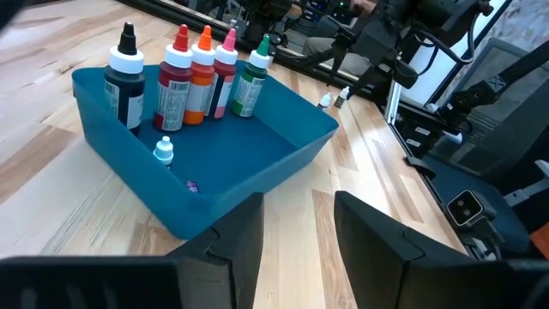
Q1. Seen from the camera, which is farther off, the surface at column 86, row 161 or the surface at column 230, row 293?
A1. The surface at column 86, row 161.

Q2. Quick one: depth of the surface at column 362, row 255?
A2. I'd say 7.8 centimetres.

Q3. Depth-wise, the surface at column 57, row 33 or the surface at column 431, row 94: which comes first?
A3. The surface at column 57, row 33 is closest.

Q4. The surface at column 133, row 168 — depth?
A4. I'd estimate 23.4 centimetres.

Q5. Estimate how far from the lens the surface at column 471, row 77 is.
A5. The depth is 144.4 centimetres.

